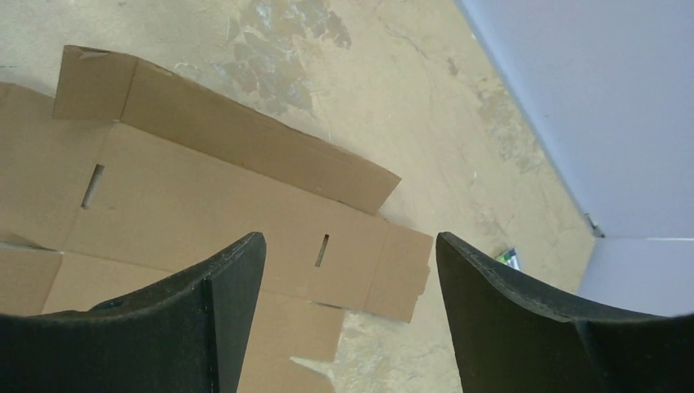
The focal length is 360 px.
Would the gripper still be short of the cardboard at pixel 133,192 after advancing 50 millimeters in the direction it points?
Yes.
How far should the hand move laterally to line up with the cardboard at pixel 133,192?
Left by 153 millimeters.
